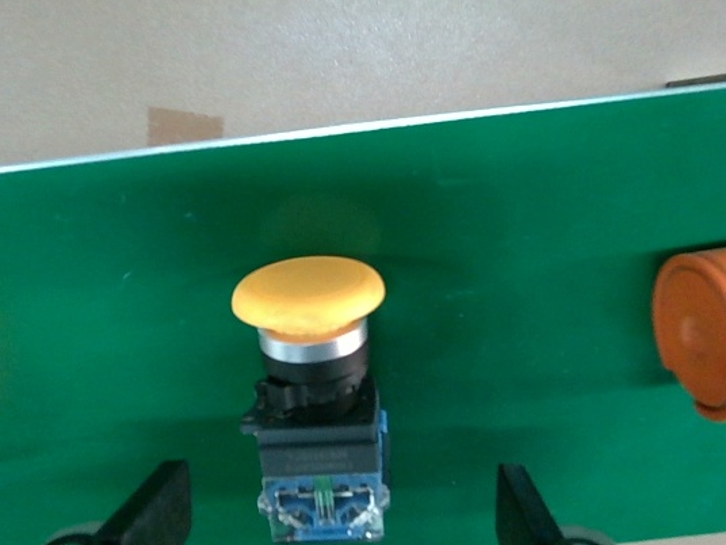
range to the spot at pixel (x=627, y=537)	17.4 centimeters
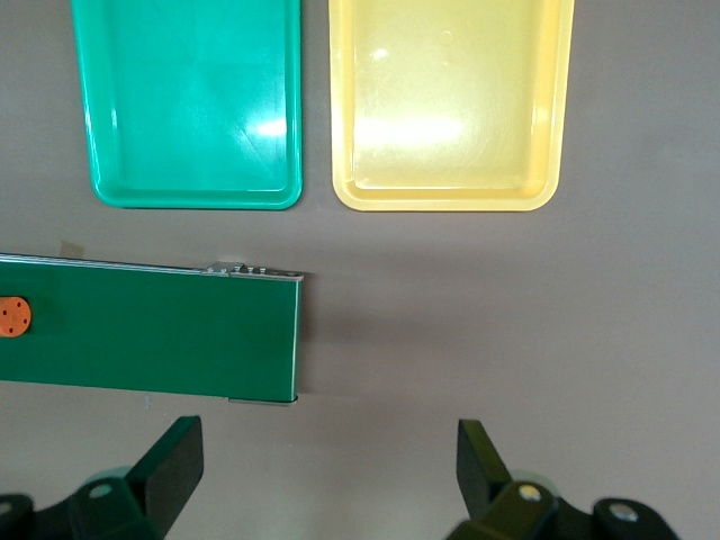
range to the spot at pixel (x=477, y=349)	57.5 centimeters
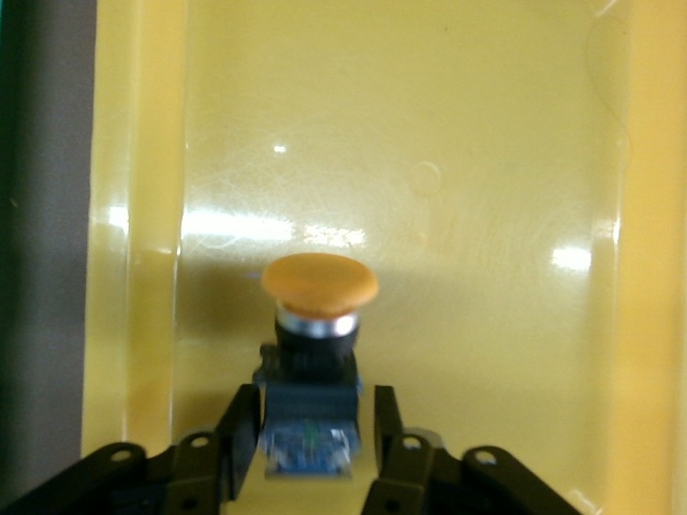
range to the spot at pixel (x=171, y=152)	16.5 centimeters
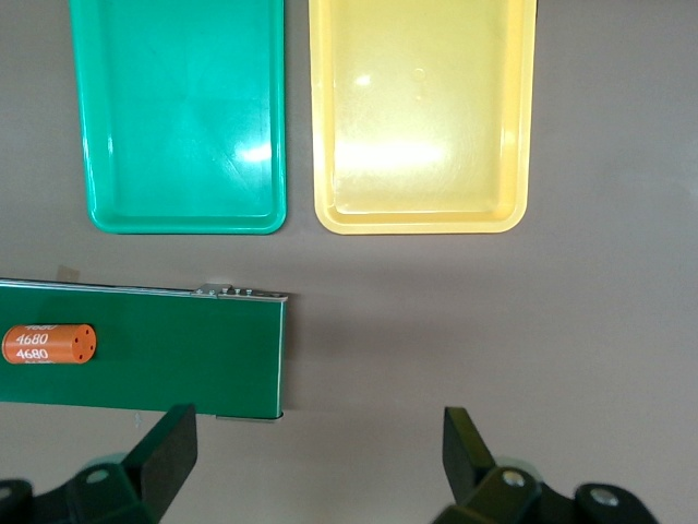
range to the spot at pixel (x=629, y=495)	9.7 centimeters
